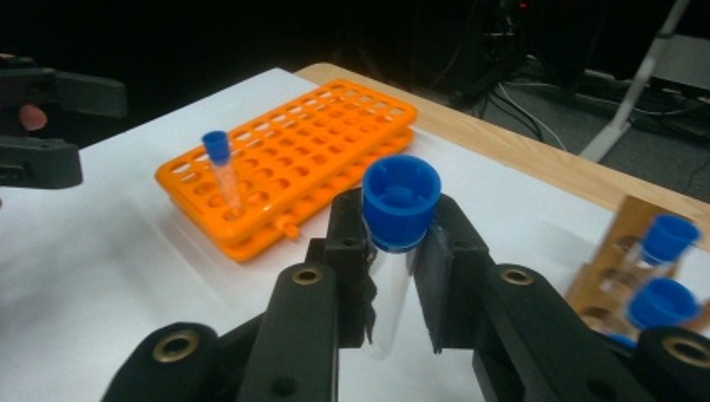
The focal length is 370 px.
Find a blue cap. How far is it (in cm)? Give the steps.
Pixel: (401, 180)
Edges: (398, 250), (403, 155)
Size in the image = sqrt((403 - 398)^2 + (250 - 155)^2) = 95 px
Physical size ≈ 2.1 cm
Distance from the camera = focal length * physical size / size in the image = 370 * 2.1 / 95 = 8.2 cm
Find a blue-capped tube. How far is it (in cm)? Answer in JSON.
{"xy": [215, 141], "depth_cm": 23.1}
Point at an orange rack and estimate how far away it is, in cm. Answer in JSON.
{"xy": [307, 148], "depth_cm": 34.3}
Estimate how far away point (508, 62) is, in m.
1.81
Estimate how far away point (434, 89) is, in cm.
160.0
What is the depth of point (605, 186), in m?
0.38
